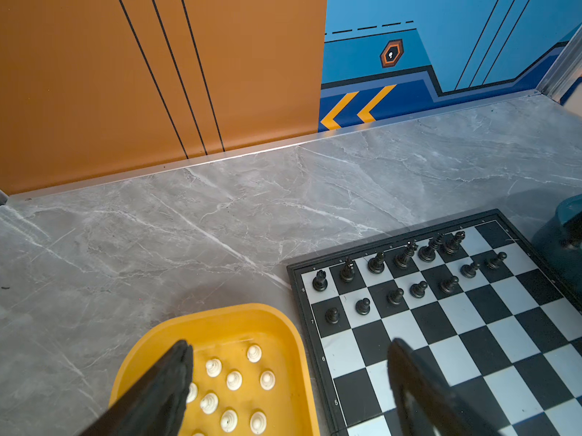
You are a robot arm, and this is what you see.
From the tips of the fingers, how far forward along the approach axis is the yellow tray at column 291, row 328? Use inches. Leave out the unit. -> 4
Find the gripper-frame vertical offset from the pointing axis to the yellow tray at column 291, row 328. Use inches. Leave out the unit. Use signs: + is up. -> -4
